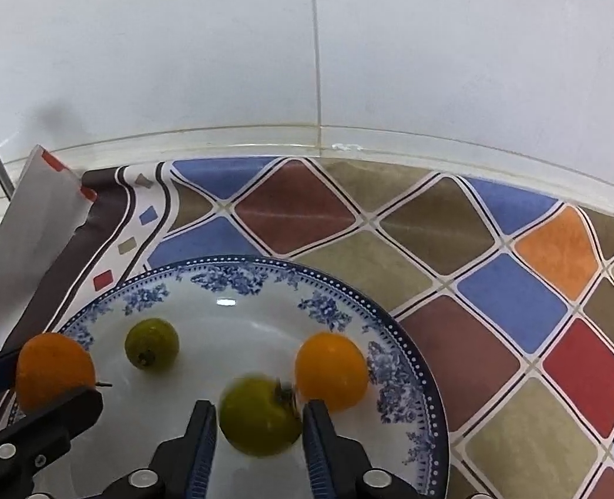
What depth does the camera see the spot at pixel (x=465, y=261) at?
It's 24.0 centimeters away.
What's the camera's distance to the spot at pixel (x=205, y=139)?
Maybe 27.4 centimeters.
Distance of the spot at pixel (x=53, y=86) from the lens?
It's about 24.0 centimeters away.
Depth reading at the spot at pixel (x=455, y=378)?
17.1 centimeters from the camera.
